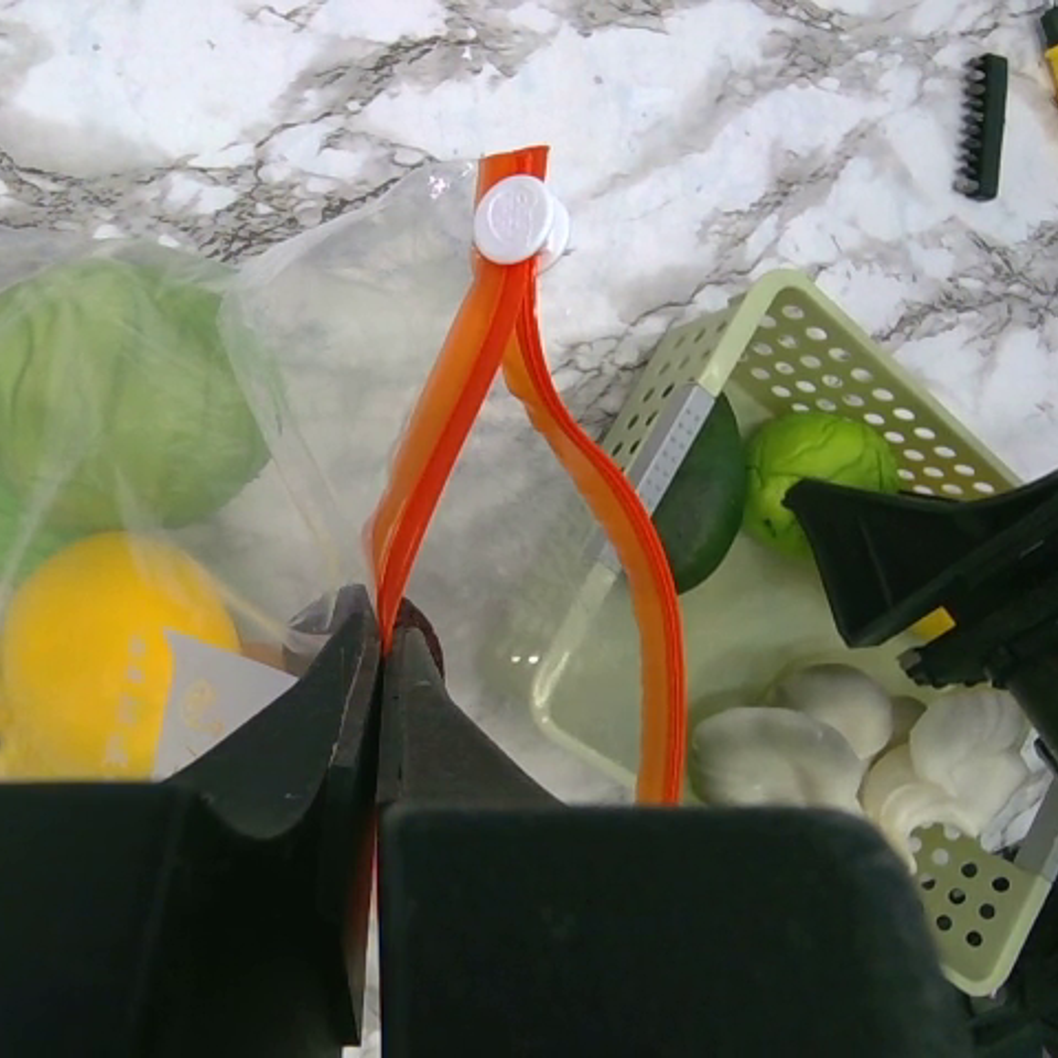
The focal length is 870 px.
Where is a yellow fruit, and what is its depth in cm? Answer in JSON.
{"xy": [89, 660], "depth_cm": 23.0}
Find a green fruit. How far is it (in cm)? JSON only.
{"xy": [838, 450], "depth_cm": 37.8}
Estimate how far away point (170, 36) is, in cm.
33.8
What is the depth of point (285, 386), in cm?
35.2
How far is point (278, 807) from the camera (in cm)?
7.2
